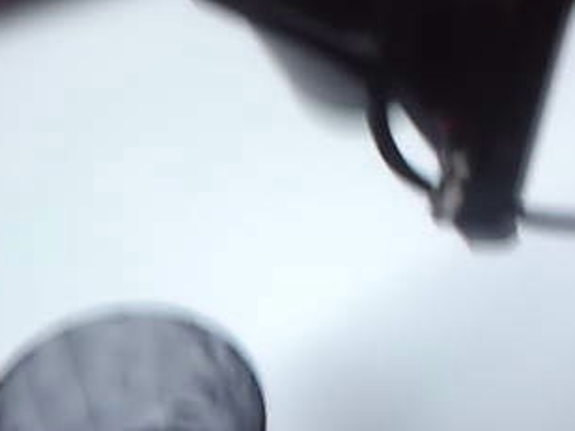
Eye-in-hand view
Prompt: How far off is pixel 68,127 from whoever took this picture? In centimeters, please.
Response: 49 cm

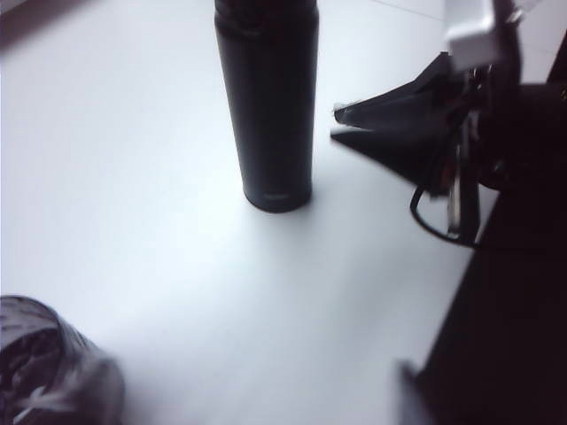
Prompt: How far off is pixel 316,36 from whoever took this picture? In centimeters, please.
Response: 24 cm

